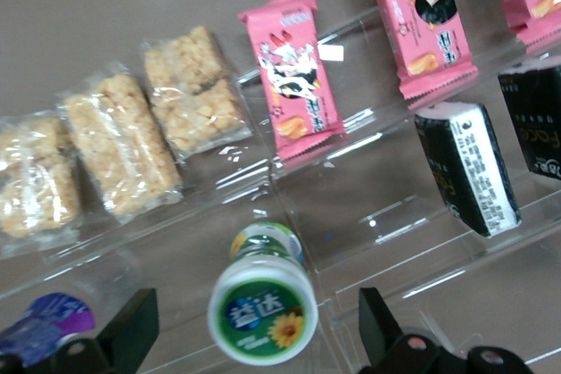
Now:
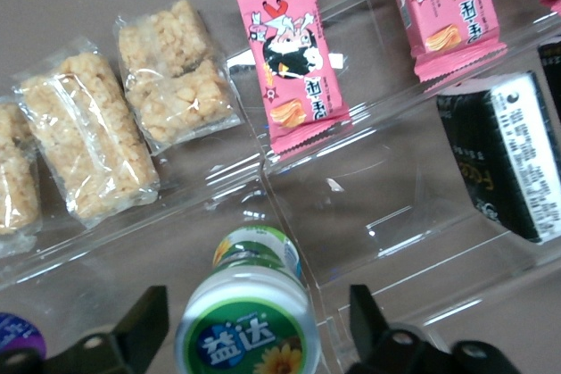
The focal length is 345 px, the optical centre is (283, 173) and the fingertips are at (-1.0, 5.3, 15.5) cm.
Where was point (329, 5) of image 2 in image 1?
[328, 30]
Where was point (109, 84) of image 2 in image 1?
[138, 101]
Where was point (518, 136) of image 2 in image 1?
[471, 154]
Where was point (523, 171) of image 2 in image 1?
[476, 182]
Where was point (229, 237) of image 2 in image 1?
[244, 232]
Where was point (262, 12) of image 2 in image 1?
[269, 42]
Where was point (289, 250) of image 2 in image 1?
[293, 242]
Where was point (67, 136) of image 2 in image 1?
[103, 145]
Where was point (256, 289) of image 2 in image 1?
[269, 272]
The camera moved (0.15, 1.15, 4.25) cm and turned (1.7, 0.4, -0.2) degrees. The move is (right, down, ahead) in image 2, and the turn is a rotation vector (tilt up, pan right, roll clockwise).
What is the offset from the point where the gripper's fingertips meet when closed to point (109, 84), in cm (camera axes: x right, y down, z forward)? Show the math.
In image 1: (138, 101)
Lens distortion: small
With the camera's turn undone = (138, 101) rotated by (-1.7, -0.4, 0.2) degrees = (136, 111)
Shift in x = 136 − 109 = 27 px
Pixels from centre = 136 − 283 = -147 px
Depth = (focal length × move right − pixels from centre × move ahead) ÷ shift = (345 × 0.15 − (-147) × 4.25) ÷ 27 = (51.75 − (-624.75)) ÷ 27 = 676.5 ÷ 27 = 25.1 cm
Right of the camera ≈ -12.8 cm
Down from the camera ≈ -6.6 cm
Offset = (right, down, depth) − fingertips = (-12.8, -6.6, 25.1) − (-1.0, 5.3, 15.5) = (-11.8, -11.9, 9.6) cm
Between the fingers? no
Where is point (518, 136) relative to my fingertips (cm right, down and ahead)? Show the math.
In image 1: (471, 154)
Lens distortion: small
With the camera's turn undone = (471, 154) rotated by (-1.7, -0.4, 0.2) degrees = (468, 165)
Shift in x = 468 − 518 = -50 px
Pixels from centre = 468 − 283 = 185 px
Depth = (focal length × move right − pixels from centre × move ahead) ÷ shift = (345 × 0.15 − 185 × 4.25) ÷ (-50) = (51.75 − 786.25) ÷ (-50) = -734.5 ÷ (-50) = 14.7 cm
Right of the camera ≈ 10.2 cm
Down from the camera ≈ -1.6 cm
Offset = (right, down, depth) − fingertips = (10.2, -1.6, 14.7) − (-1.0, 5.3, 15.5) = (11.2, -6.9, -0.8) cm
Between the fingers? no
